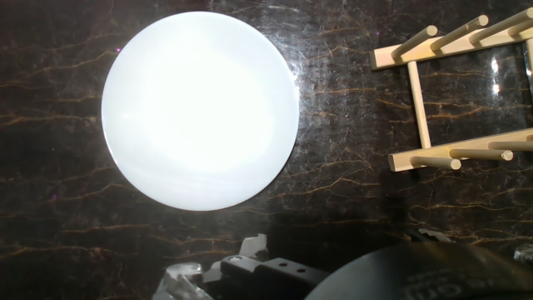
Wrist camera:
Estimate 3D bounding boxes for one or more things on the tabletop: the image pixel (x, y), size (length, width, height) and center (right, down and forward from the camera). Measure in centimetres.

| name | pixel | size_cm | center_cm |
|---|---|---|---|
| white plate | [200, 110] | [19.9, 19.7, 3.1] | [-6.8, -3.9, 40.9] |

